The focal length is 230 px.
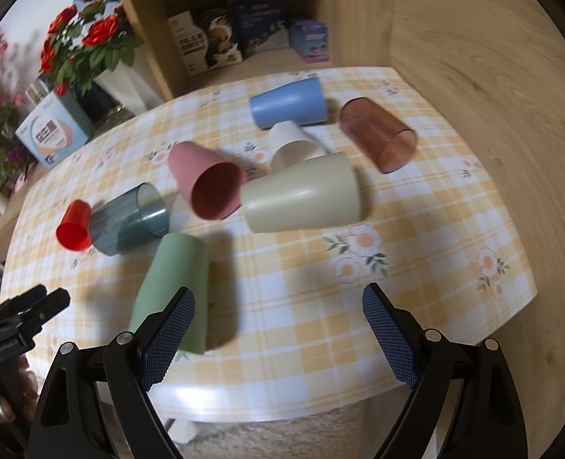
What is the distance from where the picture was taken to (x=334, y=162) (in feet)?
0.65

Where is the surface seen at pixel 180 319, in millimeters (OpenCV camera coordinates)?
(-46, 40, 91)

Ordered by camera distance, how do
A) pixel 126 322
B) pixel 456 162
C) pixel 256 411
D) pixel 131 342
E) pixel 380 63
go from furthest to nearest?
pixel 380 63 → pixel 456 162 → pixel 126 322 → pixel 256 411 → pixel 131 342

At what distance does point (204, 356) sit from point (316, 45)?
0.69 meters

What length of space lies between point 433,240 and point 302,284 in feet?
0.52

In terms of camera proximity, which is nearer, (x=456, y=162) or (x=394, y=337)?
(x=394, y=337)

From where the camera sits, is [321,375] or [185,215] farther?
[185,215]

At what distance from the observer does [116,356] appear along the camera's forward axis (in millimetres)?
55

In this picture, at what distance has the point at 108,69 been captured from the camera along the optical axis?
0.30 metres

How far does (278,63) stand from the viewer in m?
0.53

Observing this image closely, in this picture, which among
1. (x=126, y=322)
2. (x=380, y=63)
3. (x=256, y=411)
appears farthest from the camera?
(x=380, y=63)

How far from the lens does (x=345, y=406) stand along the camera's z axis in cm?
16.0

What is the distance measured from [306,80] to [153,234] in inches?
11.34

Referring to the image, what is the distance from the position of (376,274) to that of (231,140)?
279 mm

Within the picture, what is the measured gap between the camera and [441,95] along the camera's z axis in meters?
0.31

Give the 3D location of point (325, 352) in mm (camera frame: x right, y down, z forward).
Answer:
(40, 112, 188)

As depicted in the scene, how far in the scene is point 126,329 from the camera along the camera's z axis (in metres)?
0.21

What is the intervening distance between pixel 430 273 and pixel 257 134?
12.00 inches

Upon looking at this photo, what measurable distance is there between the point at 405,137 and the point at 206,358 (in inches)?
12.96

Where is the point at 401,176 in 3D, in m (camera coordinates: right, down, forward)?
(0.156, -0.069, 0.271)

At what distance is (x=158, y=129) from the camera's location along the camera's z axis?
39.3 centimetres

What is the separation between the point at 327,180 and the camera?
0.636 feet
